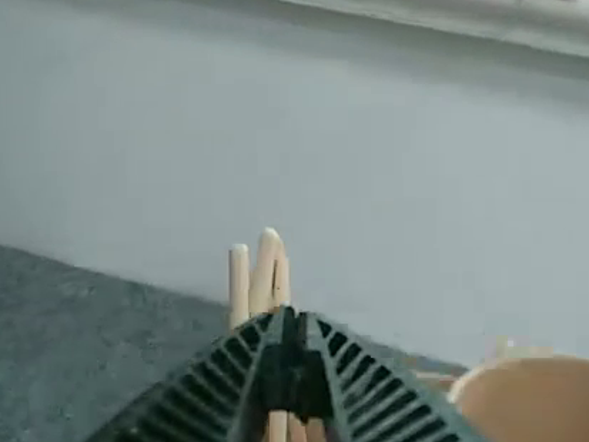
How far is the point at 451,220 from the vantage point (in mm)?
428

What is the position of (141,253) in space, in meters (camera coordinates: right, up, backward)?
(-0.117, -0.024, -0.507)

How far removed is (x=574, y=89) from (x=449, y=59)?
0.08 metres

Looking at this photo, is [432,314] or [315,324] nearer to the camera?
[315,324]

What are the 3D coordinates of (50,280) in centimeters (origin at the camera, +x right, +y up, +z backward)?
(-19.4, -4.7, -53.3)

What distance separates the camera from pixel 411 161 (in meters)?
0.42

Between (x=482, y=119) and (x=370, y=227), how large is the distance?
0.11m

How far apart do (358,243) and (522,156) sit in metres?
0.13

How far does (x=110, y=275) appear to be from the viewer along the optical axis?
530 mm

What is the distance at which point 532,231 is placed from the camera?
415 millimetres

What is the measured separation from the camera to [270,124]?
17.38 inches

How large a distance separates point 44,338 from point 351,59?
0.928 ft

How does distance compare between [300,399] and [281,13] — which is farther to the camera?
[281,13]

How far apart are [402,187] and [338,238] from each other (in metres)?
0.06

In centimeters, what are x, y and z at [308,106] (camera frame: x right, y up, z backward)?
(1.0, 7.7, -42.9)

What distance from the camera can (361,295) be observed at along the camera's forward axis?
0.47 metres

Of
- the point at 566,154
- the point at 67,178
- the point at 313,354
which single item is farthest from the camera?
the point at 67,178

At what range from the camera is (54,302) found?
1.656 feet

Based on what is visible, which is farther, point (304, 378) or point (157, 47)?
point (157, 47)

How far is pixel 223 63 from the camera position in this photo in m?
0.43

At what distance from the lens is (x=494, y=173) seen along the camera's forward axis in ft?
1.34

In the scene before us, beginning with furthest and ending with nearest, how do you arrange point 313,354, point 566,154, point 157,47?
1. point 157,47
2. point 566,154
3. point 313,354

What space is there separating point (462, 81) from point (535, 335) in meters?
0.18
